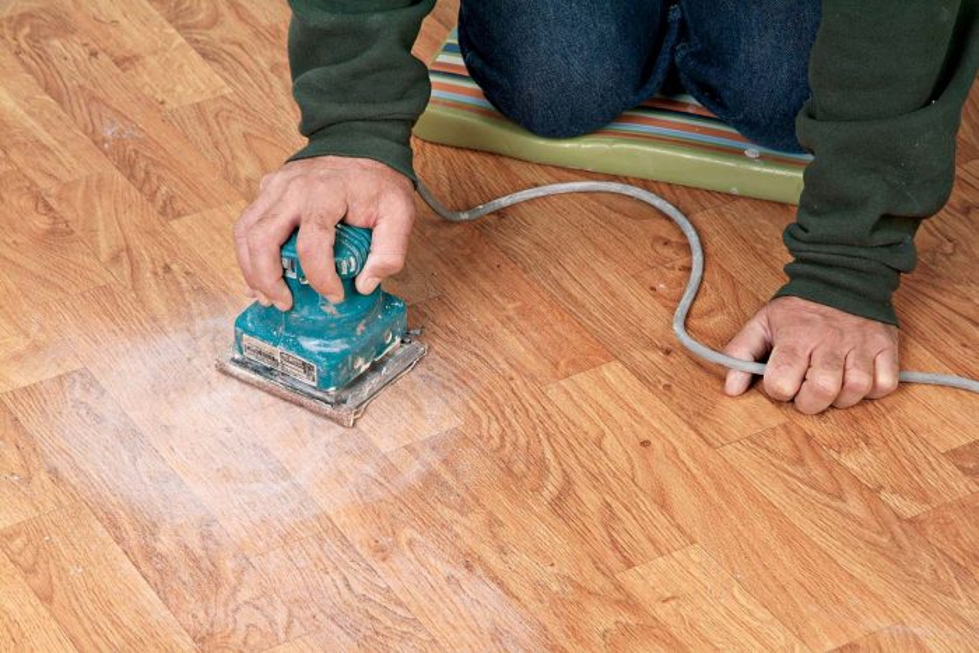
please estimate depth for the green kneeling pad
I need it in m.
=> 1.56
